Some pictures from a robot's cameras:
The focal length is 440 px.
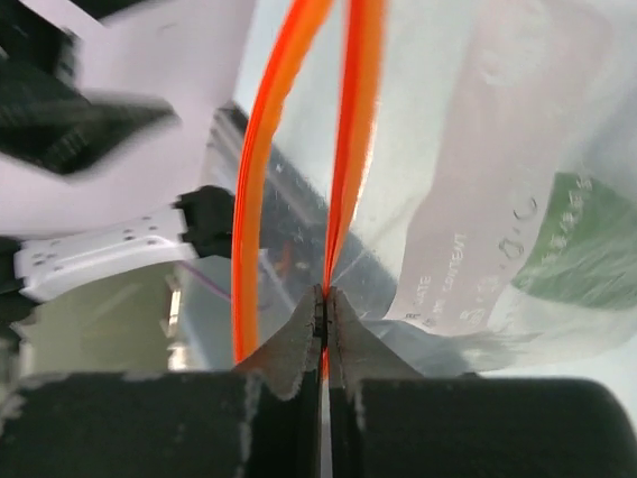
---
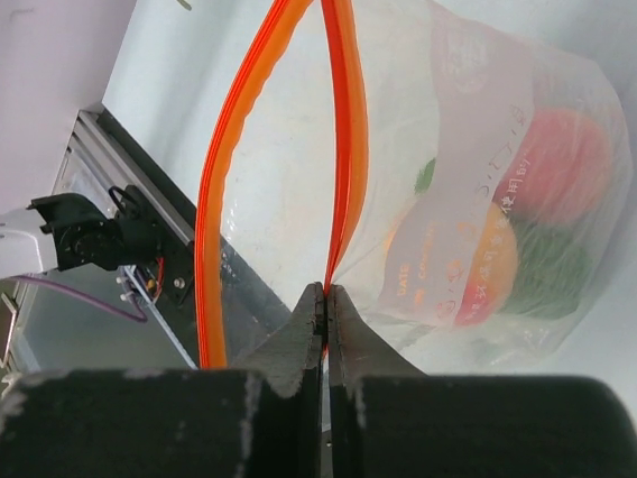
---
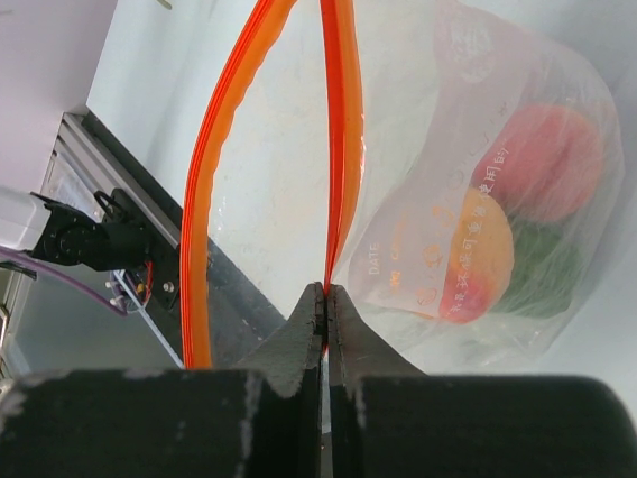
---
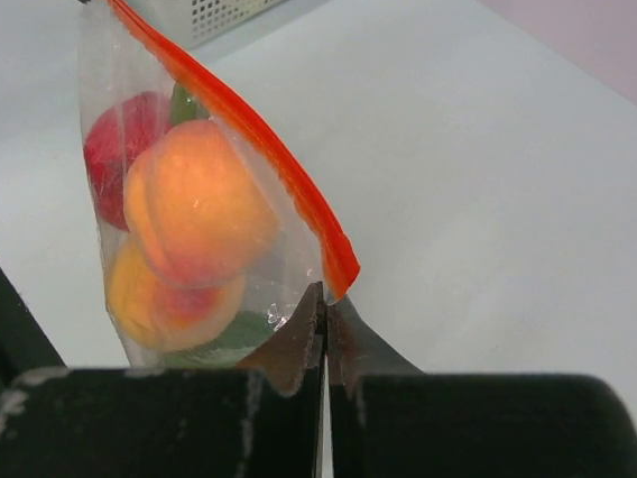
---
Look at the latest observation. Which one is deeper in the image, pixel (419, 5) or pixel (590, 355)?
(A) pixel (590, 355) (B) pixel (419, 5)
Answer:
(B)
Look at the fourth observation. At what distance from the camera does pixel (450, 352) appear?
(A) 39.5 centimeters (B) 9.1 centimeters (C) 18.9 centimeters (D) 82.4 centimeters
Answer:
(A)
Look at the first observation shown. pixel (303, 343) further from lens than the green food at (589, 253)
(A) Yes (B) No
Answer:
(B)
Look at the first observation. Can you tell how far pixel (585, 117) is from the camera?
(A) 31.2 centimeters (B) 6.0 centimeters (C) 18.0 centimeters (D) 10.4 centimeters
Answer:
(A)
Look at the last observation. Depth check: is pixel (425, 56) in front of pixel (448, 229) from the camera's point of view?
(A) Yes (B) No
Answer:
(B)
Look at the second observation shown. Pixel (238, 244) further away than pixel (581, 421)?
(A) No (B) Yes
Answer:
(B)
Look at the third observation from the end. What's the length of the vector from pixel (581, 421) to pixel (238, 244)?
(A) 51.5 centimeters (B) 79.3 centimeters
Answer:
(A)
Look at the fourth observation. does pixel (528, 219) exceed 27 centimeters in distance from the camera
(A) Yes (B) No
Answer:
(A)
